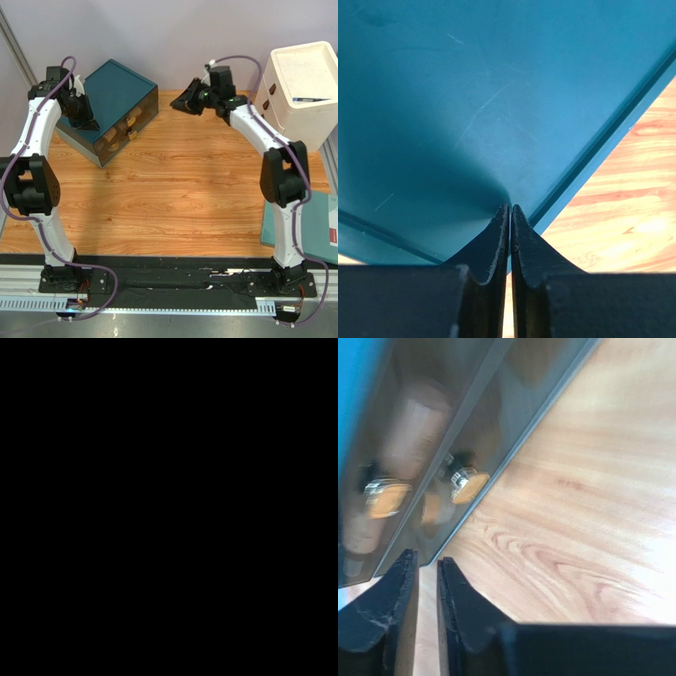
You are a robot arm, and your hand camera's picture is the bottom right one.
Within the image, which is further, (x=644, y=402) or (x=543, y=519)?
(x=543, y=519)

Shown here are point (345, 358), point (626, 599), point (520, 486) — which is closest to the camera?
point (345, 358)

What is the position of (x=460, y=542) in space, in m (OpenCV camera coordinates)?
(-0.053, 0.040, 0.432)

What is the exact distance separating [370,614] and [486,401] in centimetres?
21.4

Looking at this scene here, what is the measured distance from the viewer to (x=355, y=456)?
0.25 meters

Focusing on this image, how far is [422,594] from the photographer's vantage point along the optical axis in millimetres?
496

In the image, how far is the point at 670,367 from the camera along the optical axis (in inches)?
10.56

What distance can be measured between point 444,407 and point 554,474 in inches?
4.73

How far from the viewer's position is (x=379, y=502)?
278 millimetres

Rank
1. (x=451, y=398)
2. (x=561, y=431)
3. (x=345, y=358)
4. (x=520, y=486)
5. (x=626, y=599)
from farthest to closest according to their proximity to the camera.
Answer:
(x=520, y=486)
(x=561, y=431)
(x=626, y=599)
(x=451, y=398)
(x=345, y=358)

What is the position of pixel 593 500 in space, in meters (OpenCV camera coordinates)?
(0.062, -0.005, 0.313)

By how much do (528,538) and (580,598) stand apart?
6.9 centimetres

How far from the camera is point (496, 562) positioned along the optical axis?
39.3 centimetres

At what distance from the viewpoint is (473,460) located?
325 millimetres

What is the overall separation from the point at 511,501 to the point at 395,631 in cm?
29.9

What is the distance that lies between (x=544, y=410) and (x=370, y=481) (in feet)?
0.49

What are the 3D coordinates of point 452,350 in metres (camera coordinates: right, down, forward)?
(-0.031, -0.089, 0.220)

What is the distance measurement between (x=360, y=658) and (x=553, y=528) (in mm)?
304

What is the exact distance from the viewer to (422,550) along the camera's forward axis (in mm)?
422

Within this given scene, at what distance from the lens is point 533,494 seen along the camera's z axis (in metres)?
0.35

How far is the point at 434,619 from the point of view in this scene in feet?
1.58

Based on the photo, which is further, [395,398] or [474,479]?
[474,479]

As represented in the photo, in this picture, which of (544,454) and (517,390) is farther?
(544,454)
